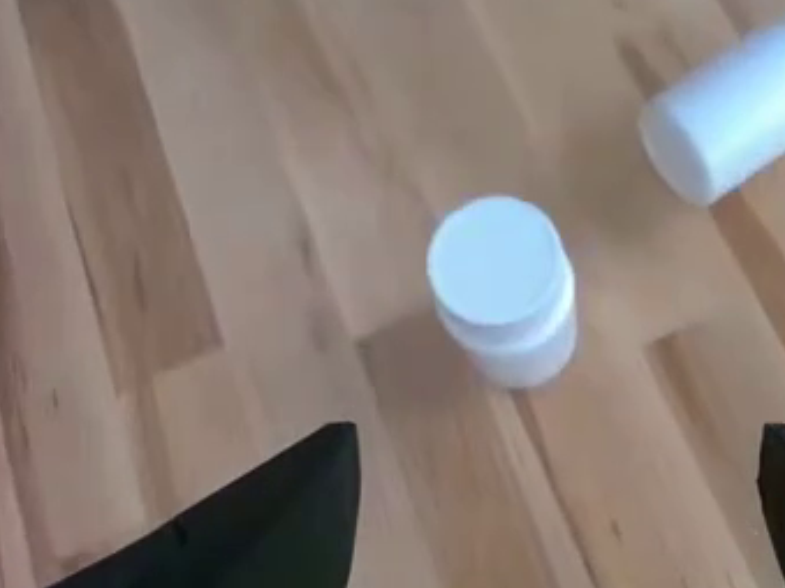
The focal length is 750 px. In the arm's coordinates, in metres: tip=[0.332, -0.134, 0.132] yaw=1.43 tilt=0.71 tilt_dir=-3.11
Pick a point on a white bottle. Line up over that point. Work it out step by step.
White bottle: pixel (756, 100)
Going straight down, the gripper lands at: (596, 523)
Gap right in the image ≈ 0.056 m
Gap up in the image ≈ 0.124 m
Image right, in the arm's axes = (cos(yaw), sin(yaw)) = (cos(1.43), sin(1.43)) = (0.140, 0.990)
Image up, in the arm's axes = (-sin(yaw), cos(yaw)) = (-0.990, 0.140)
Move = gap right · image right + gap up · image up = 0.056 · (0.140, 0.990) + 0.124 · (-0.990, 0.140) = (-0.115, 0.073) m
New position = tip + move = (0.332, -0.134) + (-0.115, 0.073) = (0.217, -0.061) m
Distance to move = √((-0.115)² + 0.073²) = 0.136 m
Lined up before the move (within 0.02 m)? 0.136 ≥ 0.02, so no
